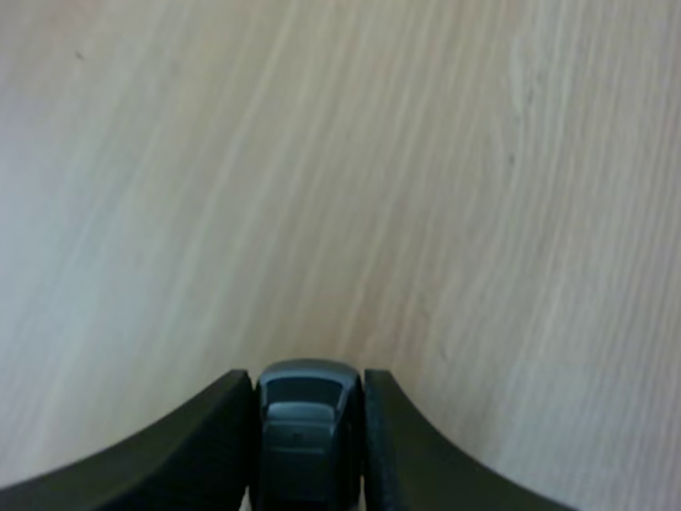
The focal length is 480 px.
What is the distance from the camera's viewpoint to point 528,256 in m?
0.145

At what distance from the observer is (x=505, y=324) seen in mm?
141

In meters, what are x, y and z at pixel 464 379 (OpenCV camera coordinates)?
(0.037, 0.037, 0.139)

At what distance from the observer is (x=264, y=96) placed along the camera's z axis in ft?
0.522

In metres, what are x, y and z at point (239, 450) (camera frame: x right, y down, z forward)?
(-0.022, 0.042, 0.104)

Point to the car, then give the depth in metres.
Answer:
[308, 432], 0.100 metres

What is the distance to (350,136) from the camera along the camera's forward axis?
0.155 meters

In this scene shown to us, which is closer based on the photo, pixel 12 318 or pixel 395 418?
pixel 395 418

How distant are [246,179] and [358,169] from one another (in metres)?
0.036

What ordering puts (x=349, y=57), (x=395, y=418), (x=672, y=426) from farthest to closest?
(x=349, y=57), (x=672, y=426), (x=395, y=418)

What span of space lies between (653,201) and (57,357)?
0.625 ft

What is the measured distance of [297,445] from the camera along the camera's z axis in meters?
0.100

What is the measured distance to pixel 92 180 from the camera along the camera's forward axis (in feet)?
0.512

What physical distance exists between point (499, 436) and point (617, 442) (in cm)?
3.5

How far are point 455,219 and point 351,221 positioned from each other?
0.032 metres

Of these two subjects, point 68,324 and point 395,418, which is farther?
point 68,324

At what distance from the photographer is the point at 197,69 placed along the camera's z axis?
0.162 meters

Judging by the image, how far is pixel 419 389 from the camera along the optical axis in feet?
0.456
